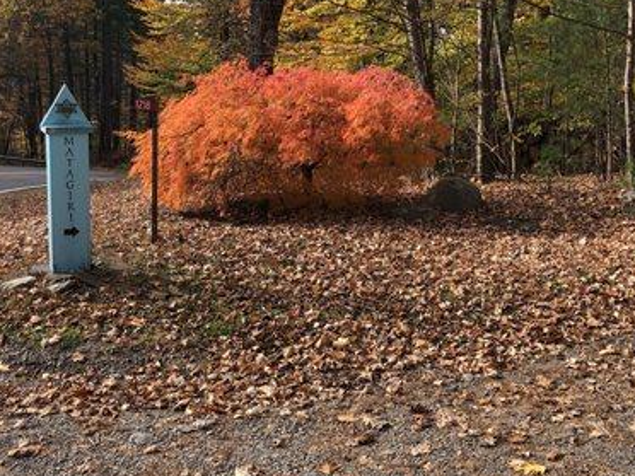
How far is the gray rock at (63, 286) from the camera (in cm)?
632.0
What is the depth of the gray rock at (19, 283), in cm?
646.5
